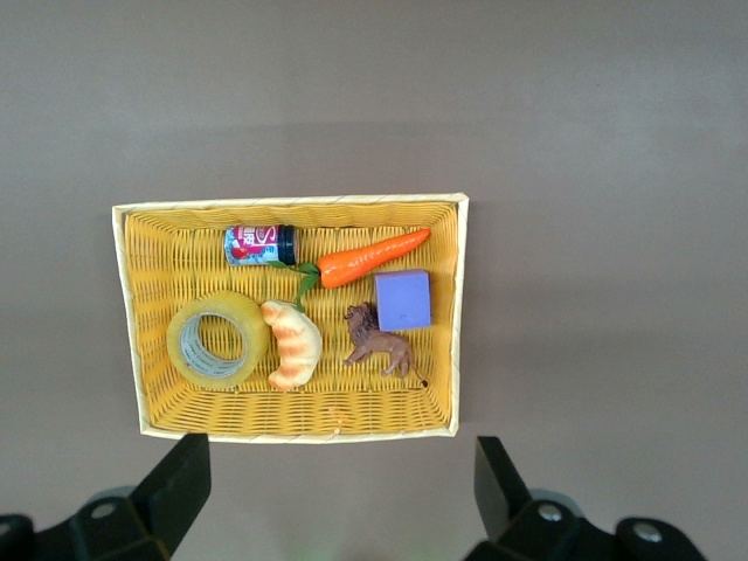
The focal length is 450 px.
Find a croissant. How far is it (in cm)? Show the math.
Pixel: (299, 339)
Endpoints: (289, 304), (298, 384)
Size in pixels = √((298 − 289)² + (384 − 304)²) = 81 px
True size ≈ 9.9 cm
Distance = focal length × true size ÷ size in pixels = 450 × 9.9 ÷ 81 = 55.0 cm
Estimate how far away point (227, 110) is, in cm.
53.5
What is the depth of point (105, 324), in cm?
58.1
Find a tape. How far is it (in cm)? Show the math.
Pixel: (208, 371)
Endpoints: (173, 362), (264, 321)
Size in pixels = √((264 − 173)² + (362 − 321)²) = 100 px
True size ≈ 11.8 cm
Distance = focal length × true size ÷ size in pixels = 450 × 11.8 ÷ 100 = 53.1 cm
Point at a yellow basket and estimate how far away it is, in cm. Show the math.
Pixel: (170, 242)
Endpoints: (129, 325), (460, 316)
Size in pixels = √((460 − 129)² + (325 − 316)²) = 331 px
True size ≈ 38.2 cm
Distance = focal length × true size ÷ size in pixels = 450 × 38.2 ÷ 331 = 51.9 cm
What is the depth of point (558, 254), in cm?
56.9
